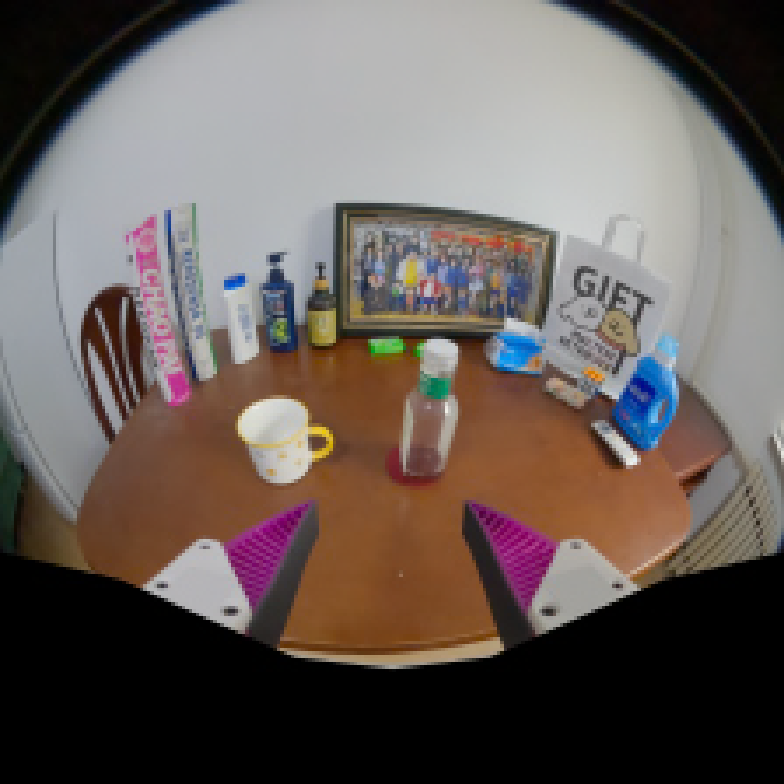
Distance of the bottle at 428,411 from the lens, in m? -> 0.343 m, roughly.
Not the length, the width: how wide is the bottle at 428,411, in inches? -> It measures about 2.4 in.
